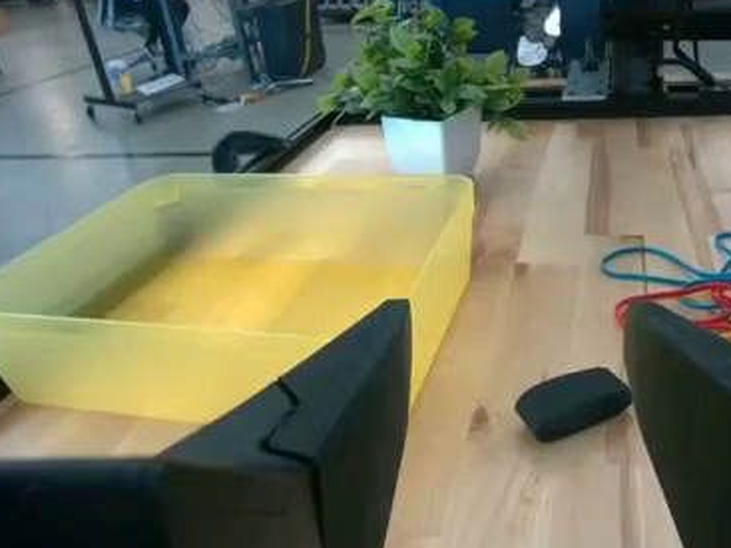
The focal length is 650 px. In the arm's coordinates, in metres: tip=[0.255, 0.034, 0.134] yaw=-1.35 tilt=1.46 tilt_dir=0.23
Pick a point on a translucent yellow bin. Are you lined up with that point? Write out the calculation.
Translucent yellow bin: at (158, 262)
Where the gripper would land, going straight down: below the image
Error right in the image ≈ -0.237 m
Error up in the image ≈ 0.294 m
Image right, in the arm's axes = (cos(yaw), sin(yaw)) = (cos(-1.35), sin(-1.35)) = (0.219, -0.976)
Image up, in the arm's axes = (-sin(yaw), cos(yaw)) = (0.976, 0.219)
Move = error right · image right + error up · image up = -0.237 · (0.219, -0.976) + 0.294 · (0.976, 0.219) = (0.235, 0.296) m
New position = tip + move = (0.255, 0.034) + (0.235, 0.296) = (0.490, 0.330) m
Distance to move = √(0.235² + 0.296²) = 0.378 m
Lined up (within 0.02 m)? 0.378 ≥ 0.02, so no
